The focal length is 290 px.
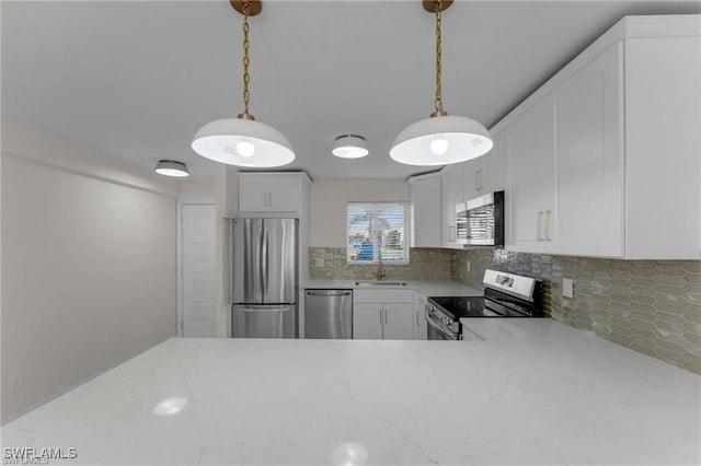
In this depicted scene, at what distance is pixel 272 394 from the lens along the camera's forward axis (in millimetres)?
947

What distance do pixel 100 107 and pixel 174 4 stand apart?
1373 mm

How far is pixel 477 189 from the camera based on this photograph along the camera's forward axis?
2.50 meters

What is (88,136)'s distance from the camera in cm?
262

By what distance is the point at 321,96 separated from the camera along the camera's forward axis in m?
1.83

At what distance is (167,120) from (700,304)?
10.5ft

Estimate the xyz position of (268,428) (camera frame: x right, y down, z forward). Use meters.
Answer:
(-0.22, 0.52, 0.77)

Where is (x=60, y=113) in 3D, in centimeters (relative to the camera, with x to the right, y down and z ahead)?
(-211, -87, 212)

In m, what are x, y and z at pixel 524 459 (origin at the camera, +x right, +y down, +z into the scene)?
(0.40, 0.52, 0.67)

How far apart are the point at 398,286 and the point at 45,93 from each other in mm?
3477

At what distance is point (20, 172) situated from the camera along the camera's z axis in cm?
247

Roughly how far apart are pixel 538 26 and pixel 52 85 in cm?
260

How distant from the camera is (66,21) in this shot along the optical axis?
1211 mm

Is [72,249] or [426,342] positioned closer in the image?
[426,342]

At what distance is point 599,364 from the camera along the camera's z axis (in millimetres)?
1241

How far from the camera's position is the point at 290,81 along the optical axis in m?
1.66

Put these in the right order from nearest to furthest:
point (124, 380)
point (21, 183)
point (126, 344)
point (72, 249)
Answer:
1. point (124, 380)
2. point (21, 183)
3. point (72, 249)
4. point (126, 344)

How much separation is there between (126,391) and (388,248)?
11.8ft

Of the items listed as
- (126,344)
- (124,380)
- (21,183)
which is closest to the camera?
(124,380)

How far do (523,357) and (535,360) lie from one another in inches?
1.8

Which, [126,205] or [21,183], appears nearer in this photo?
[21,183]

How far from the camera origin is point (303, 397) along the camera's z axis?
36.4 inches

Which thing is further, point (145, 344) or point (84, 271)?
point (145, 344)
